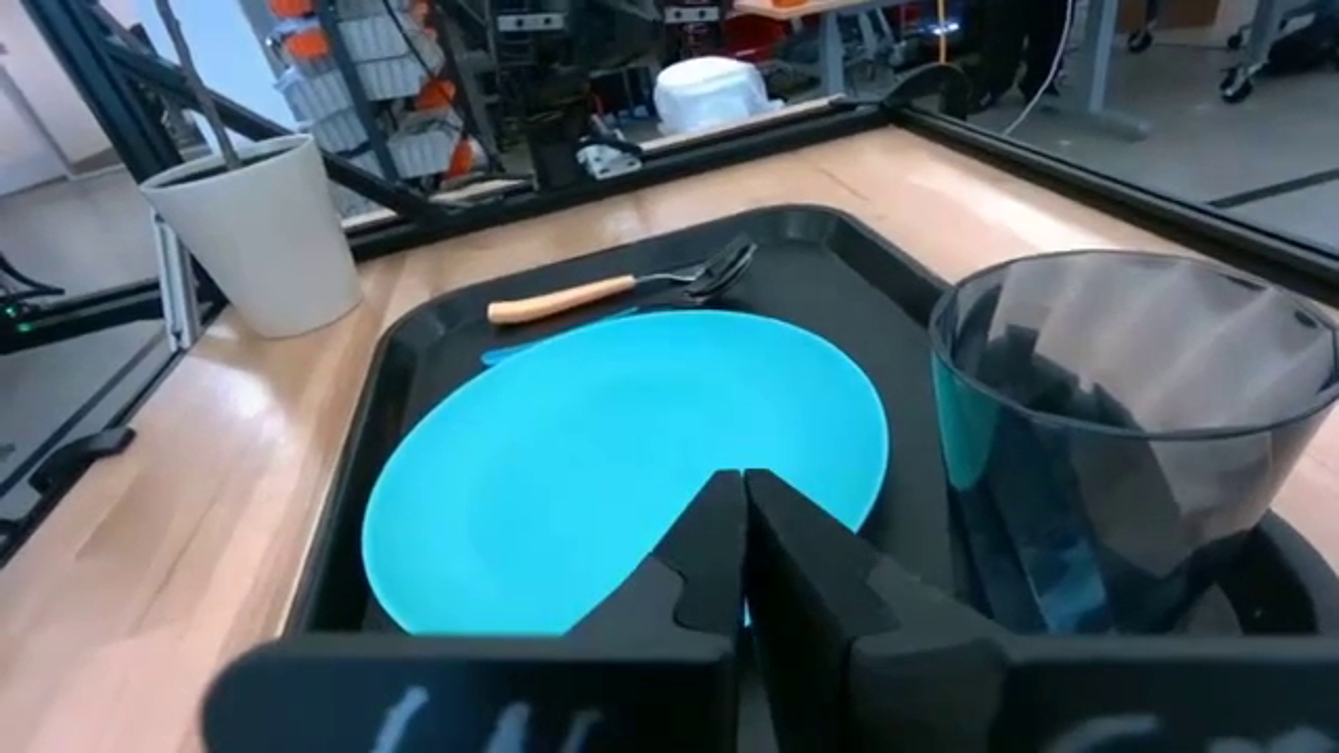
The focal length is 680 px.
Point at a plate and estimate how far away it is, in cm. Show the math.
Position in the image: (540, 480)
Endpoints: (364, 554), (864, 375)
Span in the image = √((864 - 364)² + (554 - 375)²) = 531 px
Real span ≈ 19.7 cm
Depth = focal length × real span / span in the image = 680 × 19.7 / 531 = 25.2 cm
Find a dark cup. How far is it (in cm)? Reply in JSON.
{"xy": [1137, 369], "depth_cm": 19.5}
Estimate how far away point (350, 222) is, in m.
0.548
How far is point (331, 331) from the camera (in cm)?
43.4
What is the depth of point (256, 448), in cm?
33.4
